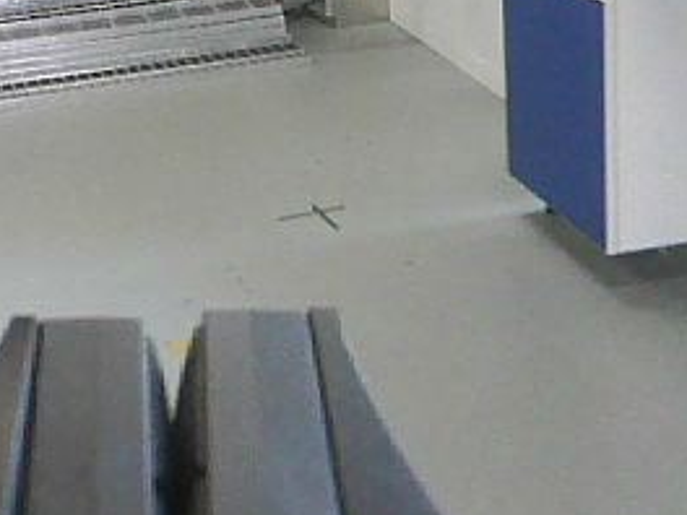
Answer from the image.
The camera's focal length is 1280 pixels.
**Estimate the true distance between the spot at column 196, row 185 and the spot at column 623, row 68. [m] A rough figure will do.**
1.1 meters.

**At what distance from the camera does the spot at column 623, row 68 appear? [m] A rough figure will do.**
2.1 meters.

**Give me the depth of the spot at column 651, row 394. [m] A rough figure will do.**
2.0 meters.

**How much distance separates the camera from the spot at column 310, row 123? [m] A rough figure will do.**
3.1 meters.

